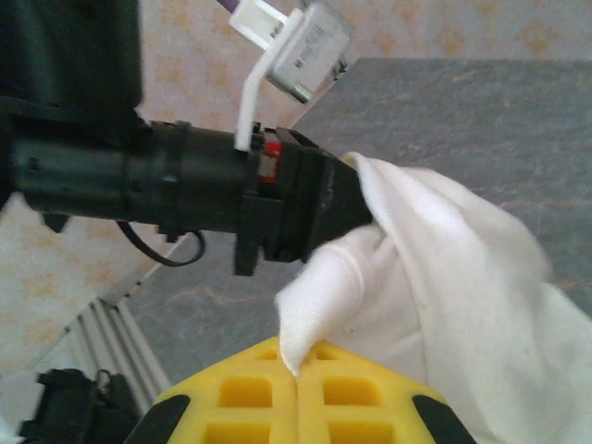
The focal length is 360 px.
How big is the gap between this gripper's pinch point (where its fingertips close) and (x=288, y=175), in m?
0.095

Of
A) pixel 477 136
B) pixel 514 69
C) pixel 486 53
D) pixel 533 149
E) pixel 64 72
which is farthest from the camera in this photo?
pixel 486 53

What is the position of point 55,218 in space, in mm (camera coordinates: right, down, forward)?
(-129, 0, 189)

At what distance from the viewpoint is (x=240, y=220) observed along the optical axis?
16.8 cm

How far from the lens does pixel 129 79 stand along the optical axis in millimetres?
161

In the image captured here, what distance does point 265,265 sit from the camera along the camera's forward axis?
541 millimetres

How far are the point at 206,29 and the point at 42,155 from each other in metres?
0.595

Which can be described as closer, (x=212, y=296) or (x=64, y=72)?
(x=64, y=72)

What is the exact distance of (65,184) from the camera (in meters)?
0.166

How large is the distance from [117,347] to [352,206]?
55.8 centimetres

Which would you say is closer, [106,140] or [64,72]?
[64,72]

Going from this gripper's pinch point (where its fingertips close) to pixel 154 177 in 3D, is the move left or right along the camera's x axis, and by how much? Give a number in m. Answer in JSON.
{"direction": "left", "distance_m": 0.070}

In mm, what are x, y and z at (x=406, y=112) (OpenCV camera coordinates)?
(181, -181, 611)

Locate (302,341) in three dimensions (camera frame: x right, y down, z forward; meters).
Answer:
(0.001, 0.027, 0.080)

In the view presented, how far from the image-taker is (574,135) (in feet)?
1.429

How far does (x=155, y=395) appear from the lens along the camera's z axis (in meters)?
0.490

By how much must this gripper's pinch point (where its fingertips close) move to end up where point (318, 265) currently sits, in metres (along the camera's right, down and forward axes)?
(0.005, -0.022, 0.010)

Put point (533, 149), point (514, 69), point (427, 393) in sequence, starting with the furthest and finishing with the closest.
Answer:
point (514, 69)
point (533, 149)
point (427, 393)

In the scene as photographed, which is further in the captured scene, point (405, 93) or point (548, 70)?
point (405, 93)

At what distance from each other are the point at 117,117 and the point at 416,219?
0.456 feet

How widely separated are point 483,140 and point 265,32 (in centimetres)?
41.3

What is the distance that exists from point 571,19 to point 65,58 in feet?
1.971

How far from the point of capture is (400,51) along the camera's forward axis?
715 mm

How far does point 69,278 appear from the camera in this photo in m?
0.658

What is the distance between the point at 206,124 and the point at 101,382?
48.3 cm

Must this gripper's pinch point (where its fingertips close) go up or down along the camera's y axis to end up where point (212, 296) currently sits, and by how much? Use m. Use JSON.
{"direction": "down", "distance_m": 0.084}

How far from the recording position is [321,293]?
9.3cm
